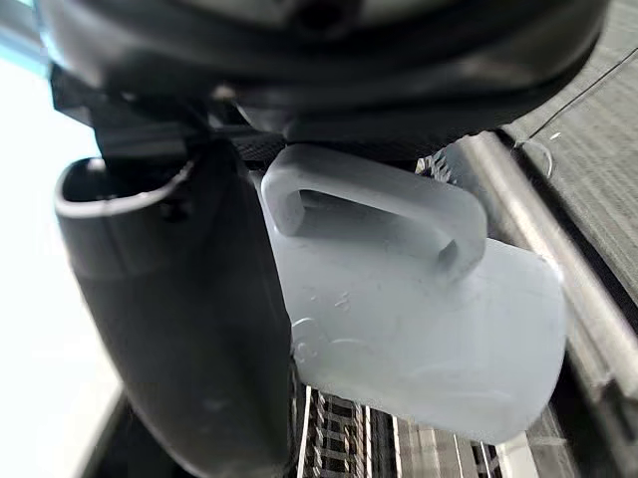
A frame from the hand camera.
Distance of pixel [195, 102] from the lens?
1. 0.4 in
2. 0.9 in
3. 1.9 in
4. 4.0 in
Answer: 3
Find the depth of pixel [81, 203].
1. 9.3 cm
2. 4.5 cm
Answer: 2
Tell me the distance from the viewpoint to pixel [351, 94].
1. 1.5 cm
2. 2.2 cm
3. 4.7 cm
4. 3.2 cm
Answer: 3
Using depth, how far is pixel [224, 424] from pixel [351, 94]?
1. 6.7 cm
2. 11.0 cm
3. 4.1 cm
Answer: 1
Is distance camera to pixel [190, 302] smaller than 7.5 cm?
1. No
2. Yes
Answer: 2
